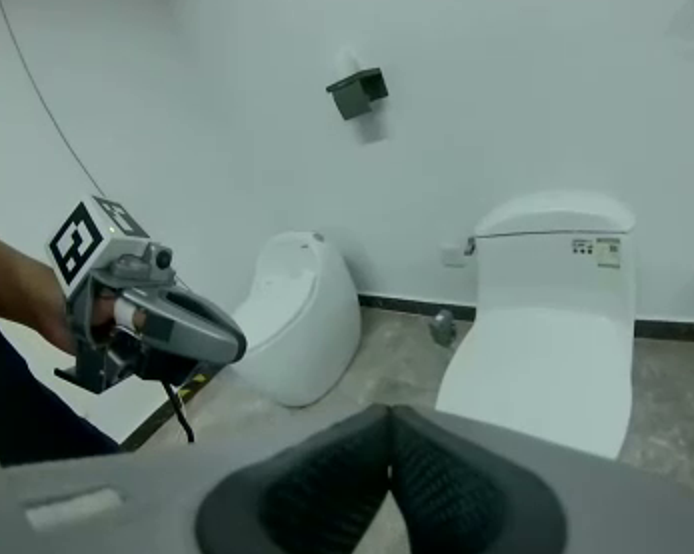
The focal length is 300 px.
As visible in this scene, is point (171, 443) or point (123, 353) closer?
point (123, 353)

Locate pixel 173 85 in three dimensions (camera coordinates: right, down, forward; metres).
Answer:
(-1.050, -1.086, 1.479)

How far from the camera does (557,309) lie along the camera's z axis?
61.2cm

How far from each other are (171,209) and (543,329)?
1798 millimetres

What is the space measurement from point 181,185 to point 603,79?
1934 millimetres

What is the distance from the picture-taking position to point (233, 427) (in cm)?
135.5

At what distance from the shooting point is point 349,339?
4.588 ft

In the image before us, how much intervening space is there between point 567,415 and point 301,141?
1409 millimetres

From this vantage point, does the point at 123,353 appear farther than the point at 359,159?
No

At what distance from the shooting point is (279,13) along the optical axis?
39.26 inches

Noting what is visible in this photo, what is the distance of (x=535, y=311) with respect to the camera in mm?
636

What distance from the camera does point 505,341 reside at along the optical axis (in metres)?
0.61

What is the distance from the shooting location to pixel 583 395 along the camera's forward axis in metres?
0.42

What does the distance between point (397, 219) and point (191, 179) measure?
4.007 ft

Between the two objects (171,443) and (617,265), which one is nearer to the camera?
(617,265)

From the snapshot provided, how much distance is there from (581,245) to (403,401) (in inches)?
33.91

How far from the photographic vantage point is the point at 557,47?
0.55 m

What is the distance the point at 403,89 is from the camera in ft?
2.97

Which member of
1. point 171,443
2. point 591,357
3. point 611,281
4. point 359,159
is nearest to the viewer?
point 591,357

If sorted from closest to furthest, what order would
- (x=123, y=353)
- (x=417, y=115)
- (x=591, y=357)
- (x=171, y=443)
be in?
(x=123, y=353)
(x=591, y=357)
(x=417, y=115)
(x=171, y=443)

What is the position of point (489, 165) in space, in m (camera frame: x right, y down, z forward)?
(0.459, -0.367, 0.876)

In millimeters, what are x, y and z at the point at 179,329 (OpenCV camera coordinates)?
(-127, 40, 218)

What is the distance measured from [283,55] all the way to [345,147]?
1.637 feet
